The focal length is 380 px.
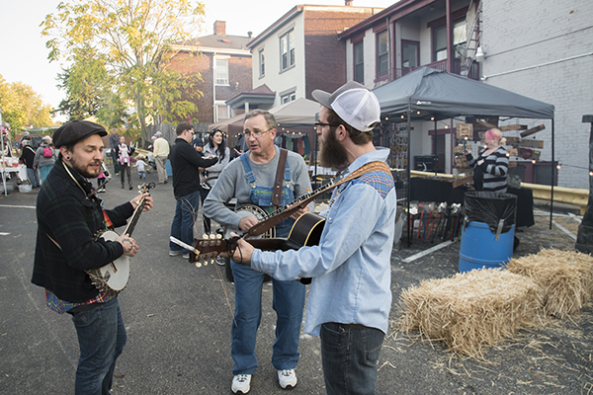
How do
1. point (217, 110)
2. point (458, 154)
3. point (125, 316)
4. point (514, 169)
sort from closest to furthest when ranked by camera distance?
point (125, 316) < point (458, 154) < point (514, 169) < point (217, 110)

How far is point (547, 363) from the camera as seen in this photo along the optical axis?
10.7 feet

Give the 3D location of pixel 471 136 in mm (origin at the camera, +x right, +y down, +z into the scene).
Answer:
(3854, -1335, 8289)

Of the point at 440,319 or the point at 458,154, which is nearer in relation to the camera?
the point at 440,319

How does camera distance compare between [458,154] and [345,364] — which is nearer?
[345,364]

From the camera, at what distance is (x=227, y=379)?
3.09 metres

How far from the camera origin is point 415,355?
3.43 m

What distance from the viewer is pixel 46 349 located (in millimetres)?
3561

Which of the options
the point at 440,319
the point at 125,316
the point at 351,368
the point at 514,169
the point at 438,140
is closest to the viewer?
the point at 351,368

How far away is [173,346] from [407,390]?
216cm

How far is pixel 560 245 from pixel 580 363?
430 cm

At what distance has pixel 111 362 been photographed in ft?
7.73

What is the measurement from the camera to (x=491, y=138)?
6.56 meters

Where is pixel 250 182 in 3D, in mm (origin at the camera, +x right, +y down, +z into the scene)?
(-373, -124, 3066)

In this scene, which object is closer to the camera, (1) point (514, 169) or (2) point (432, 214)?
(2) point (432, 214)

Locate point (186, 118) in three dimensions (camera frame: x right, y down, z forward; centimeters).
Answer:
(-747, -533, 2559)

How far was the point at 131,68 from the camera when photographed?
66.0 ft

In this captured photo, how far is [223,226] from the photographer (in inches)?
120

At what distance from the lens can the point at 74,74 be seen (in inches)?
770

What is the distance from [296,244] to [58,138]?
1478 mm

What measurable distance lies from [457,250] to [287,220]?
4.72 metres

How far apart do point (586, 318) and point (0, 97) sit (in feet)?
195

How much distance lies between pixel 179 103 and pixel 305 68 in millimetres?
7856
